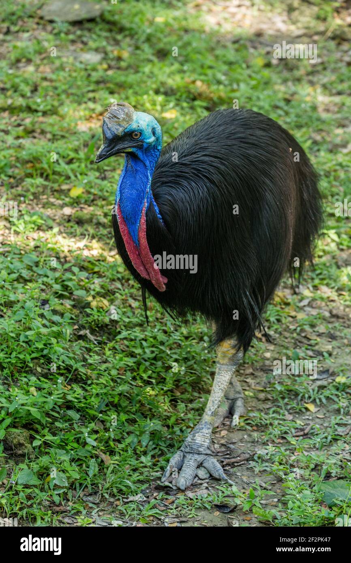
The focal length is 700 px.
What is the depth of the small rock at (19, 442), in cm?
374.2
